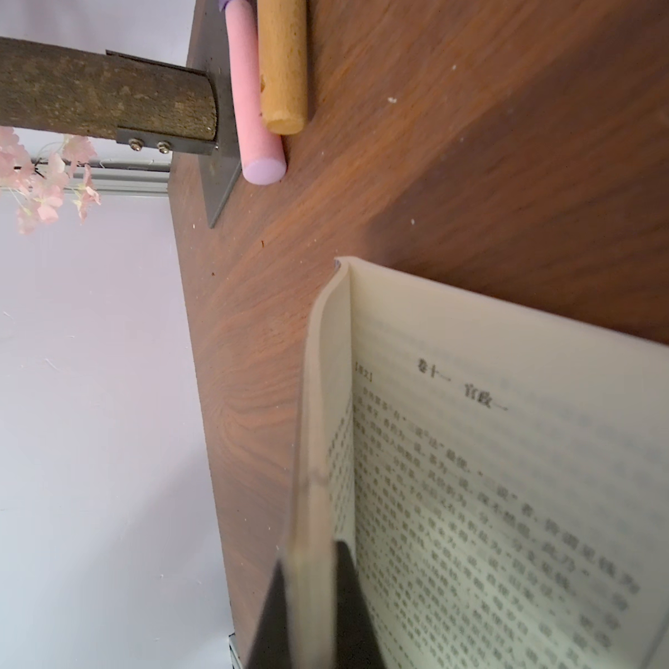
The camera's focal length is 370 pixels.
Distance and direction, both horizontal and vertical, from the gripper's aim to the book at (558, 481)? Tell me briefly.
Roughly 6.5 centimetres to the right and 1.6 centimetres up.
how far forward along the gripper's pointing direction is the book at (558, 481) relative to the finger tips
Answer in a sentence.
I'd say 0.7 centimetres.
